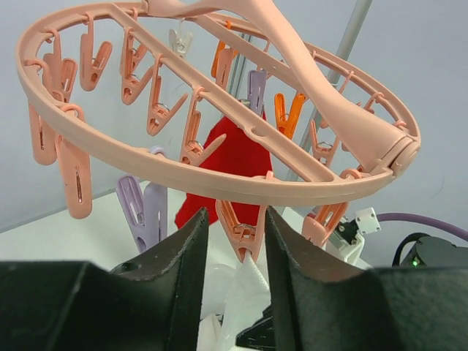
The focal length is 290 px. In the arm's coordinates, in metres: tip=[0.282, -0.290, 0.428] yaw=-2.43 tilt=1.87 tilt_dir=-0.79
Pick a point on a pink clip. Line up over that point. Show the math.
Pink clip: at (194, 155)
Going straight down, the gripper lands at: (234, 212)
Offset right in the picture: about -0.030 m
Offset up in the picture: about 0.084 m
Picture right, in the arm's axes = (cos(yaw), sin(yaw)) = (cos(-2.43), sin(-2.43)) = (-0.757, -0.653)
Picture up, in the arm's axes = (-sin(yaw), cos(yaw)) = (0.653, -0.757)
Move = offset right * picture right + offset up * picture up = -0.030 * (-0.757, -0.653) + 0.084 * (0.653, -0.757) = (0.078, -0.044) m
Goal = tip + move = (0.282, -0.290) + (0.078, -0.044) = (0.360, -0.334) m
Distance to move = sqrt(0.078^2 + (-0.044)^2) = 0.090 m
Lined up to begin with (within 0.02 m)? 0.090 >= 0.02, so no
